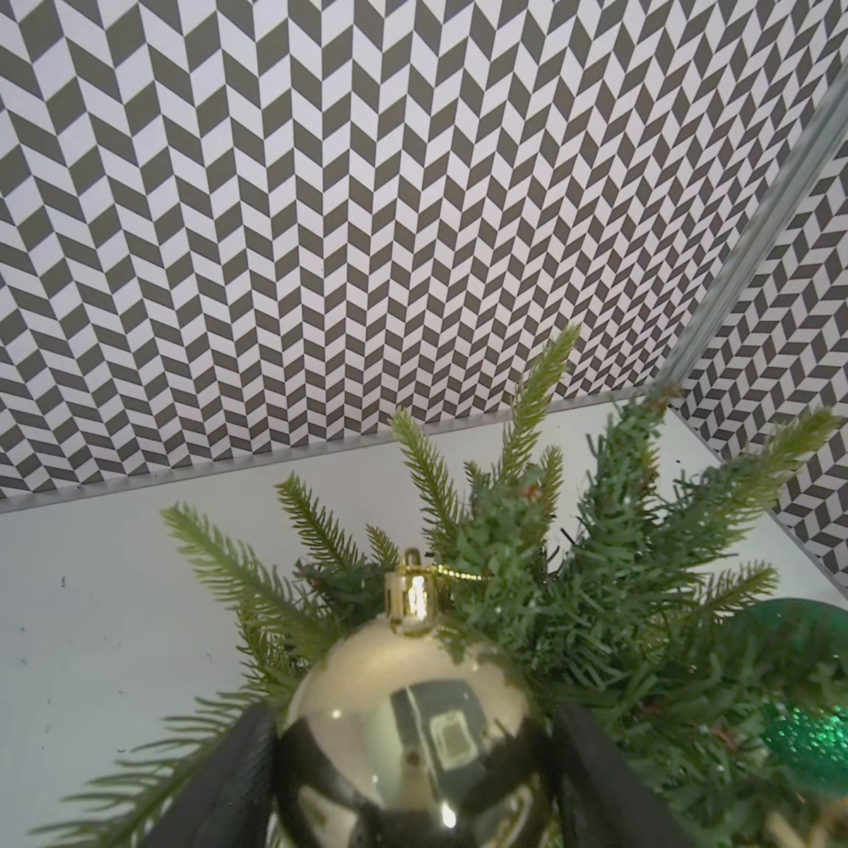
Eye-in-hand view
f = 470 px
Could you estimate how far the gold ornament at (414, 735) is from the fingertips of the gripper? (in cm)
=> Measured from the fingertips, the gold ornament at (414, 735) is 1.7 centimeters away.
